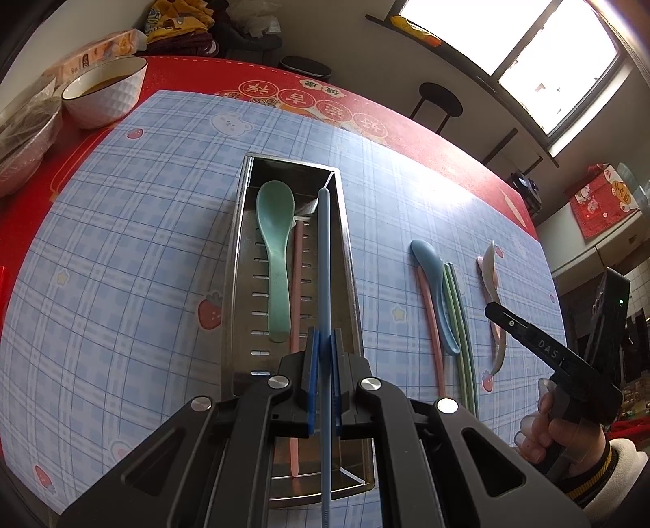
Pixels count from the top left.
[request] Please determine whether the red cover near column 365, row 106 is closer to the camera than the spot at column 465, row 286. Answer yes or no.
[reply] No.
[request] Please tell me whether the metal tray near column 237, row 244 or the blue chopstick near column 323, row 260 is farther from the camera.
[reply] metal tray
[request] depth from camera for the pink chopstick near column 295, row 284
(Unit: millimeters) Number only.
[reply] 211
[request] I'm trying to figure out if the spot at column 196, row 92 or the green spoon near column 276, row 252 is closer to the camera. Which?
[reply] green spoon near column 276, row 252
